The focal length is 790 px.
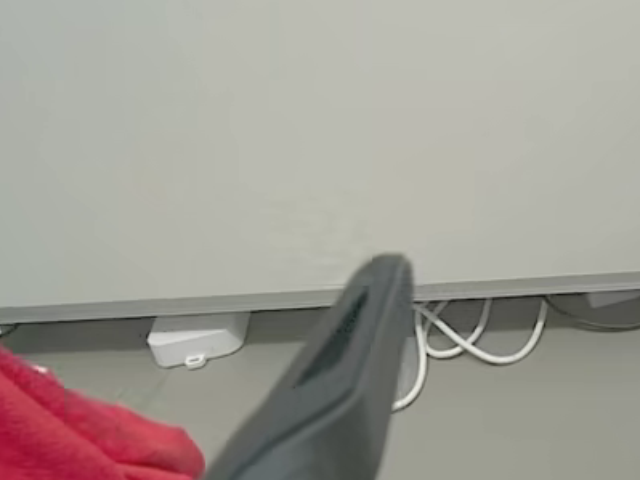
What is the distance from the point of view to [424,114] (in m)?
0.67

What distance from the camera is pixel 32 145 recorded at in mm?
815

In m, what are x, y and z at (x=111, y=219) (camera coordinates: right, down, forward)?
(-0.190, -0.019, 0.841)

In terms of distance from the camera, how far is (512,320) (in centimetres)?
80.3

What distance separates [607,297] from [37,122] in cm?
55.0

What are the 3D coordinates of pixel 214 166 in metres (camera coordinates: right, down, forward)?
(-0.090, -0.066, 0.766)

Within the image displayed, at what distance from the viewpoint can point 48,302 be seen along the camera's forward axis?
3.075 feet

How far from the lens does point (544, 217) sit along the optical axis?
2.246 ft

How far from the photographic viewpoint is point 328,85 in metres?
0.68

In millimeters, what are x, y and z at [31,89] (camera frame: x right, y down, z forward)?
(-239, -130, 778)

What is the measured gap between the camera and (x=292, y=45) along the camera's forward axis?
671 millimetres

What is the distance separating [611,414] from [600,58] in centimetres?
31.1

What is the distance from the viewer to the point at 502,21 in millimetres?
598

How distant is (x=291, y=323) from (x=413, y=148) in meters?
0.31

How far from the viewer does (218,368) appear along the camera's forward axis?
2.929 feet

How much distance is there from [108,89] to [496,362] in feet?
1.38
